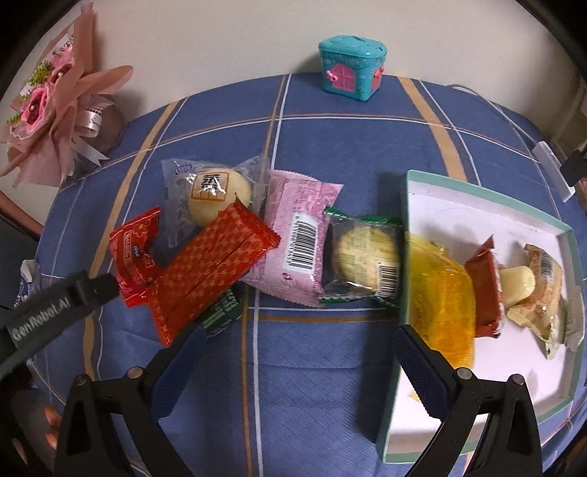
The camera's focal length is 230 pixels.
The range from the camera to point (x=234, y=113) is 10 inches.
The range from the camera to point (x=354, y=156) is 8 inches.
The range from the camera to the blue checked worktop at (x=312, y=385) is 6 inches.
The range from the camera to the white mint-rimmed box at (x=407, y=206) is 6 inches.
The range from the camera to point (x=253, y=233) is 6 inches.
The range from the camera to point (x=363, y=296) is 6 inches.
